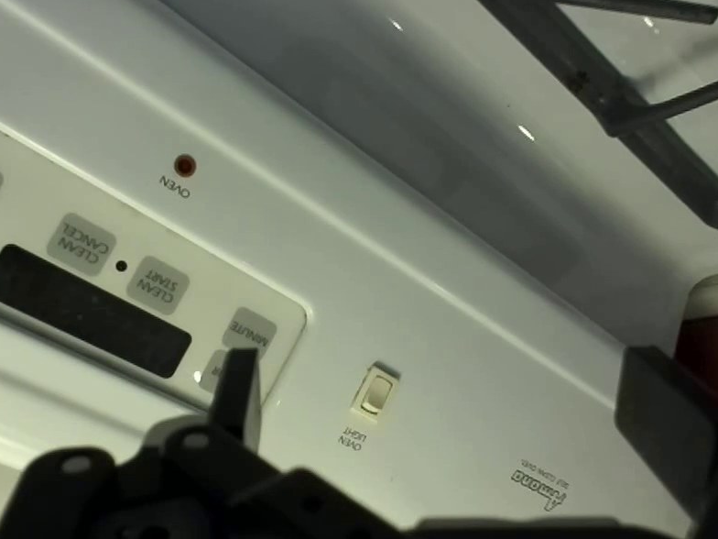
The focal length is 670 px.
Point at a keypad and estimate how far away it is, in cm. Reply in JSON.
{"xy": [27, 160], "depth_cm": 21.5}
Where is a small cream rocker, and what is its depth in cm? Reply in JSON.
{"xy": [375, 392], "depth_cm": 28.2}
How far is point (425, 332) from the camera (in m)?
0.290
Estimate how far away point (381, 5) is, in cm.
32.8
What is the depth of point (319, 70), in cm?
34.7
